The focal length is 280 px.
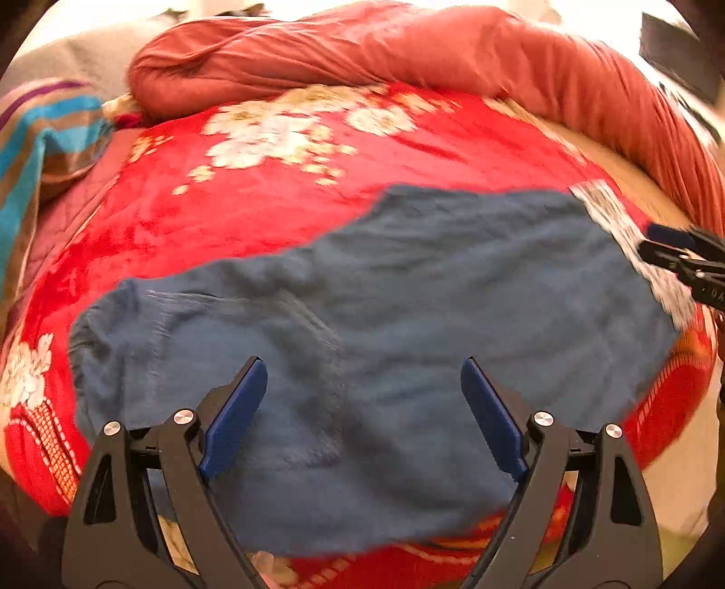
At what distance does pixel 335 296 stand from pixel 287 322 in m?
0.03

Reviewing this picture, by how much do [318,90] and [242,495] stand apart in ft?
1.95

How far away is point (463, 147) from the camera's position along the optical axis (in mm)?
326

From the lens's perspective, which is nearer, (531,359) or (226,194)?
(531,359)

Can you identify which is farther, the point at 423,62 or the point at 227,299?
the point at 423,62

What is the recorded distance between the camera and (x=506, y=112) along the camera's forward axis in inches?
16.98

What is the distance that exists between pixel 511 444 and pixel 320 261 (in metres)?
0.14

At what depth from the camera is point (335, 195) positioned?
0.24 m

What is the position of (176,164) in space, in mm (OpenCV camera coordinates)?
(-274, -186, 317)

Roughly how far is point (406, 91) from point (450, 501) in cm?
60.2

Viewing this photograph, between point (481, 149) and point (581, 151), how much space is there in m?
0.25

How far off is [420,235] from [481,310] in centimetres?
7.1

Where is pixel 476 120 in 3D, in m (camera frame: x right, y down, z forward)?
(0.198, -0.294, 0.390)

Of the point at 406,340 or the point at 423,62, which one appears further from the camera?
the point at 423,62

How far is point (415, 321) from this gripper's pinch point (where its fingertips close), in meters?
0.04

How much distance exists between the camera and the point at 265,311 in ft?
0.50

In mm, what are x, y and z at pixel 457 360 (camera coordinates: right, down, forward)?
(50, 37, 138)

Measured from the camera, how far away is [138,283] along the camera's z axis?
0.436ft

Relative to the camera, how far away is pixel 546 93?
0.44m

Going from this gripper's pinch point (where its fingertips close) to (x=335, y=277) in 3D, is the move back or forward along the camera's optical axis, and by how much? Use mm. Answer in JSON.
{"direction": "forward", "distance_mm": 31}

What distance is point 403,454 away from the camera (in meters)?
0.11

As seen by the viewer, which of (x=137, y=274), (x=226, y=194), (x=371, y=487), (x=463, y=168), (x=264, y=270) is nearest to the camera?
(x=371, y=487)

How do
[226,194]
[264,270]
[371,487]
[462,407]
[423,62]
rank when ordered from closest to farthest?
[371,487] < [462,407] < [264,270] < [226,194] < [423,62]

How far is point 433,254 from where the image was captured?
184mm

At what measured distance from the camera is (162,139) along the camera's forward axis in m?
0.39

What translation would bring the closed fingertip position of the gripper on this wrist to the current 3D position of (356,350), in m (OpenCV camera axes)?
(-0.002, -0.005, 0.007)

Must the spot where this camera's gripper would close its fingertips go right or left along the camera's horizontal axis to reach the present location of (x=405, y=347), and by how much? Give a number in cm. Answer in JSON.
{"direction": "right", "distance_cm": 2.3}
